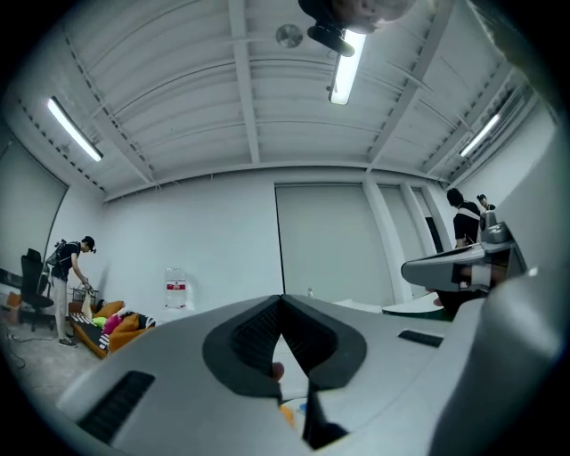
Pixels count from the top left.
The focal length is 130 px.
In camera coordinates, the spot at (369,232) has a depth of 183 cm.
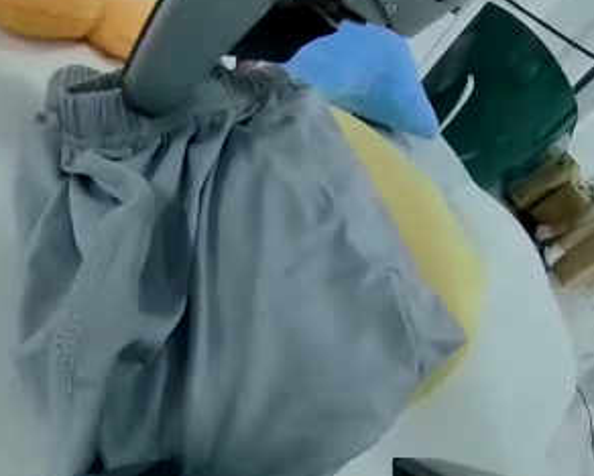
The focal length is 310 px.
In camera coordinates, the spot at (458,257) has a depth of 28 cm.
